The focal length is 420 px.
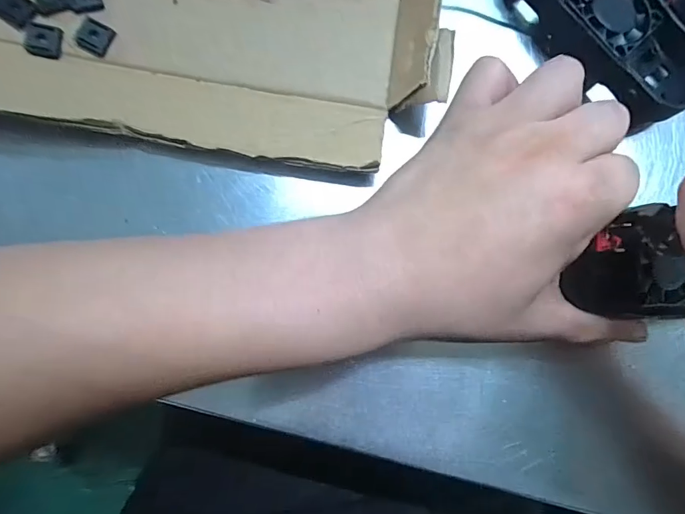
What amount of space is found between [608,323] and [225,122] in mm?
194

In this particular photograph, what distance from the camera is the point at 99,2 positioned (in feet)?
0.665

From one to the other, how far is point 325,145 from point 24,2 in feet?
0.487

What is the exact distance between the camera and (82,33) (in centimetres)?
19.8

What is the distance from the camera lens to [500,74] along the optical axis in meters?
0.173

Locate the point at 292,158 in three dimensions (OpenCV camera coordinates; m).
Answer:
(-0.021, -0.045, 0.193)

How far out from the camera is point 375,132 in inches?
7.82

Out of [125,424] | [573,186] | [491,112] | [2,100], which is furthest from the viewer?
[125,424]

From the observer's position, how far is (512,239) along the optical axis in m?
0.145

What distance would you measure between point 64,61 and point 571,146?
0.223 meters

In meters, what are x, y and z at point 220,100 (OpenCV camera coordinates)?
(-0.056, -0.074, 0.202)

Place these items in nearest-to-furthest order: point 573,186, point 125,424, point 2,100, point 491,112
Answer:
point 573,186, point 491,112, point 2,100, point 125,424

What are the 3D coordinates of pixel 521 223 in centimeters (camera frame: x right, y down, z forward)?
(6.5, -1.2, 14.5)

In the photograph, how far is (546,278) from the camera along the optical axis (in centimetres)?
15.3

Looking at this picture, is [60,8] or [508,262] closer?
[508,262]

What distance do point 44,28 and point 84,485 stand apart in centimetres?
35.0

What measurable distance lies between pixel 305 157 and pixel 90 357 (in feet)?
0.489

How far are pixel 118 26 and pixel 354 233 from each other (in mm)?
150

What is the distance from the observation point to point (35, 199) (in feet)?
0.661

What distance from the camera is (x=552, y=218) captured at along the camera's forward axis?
144mm

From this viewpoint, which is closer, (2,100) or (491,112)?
(491,112)

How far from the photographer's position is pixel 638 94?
0.183 meters
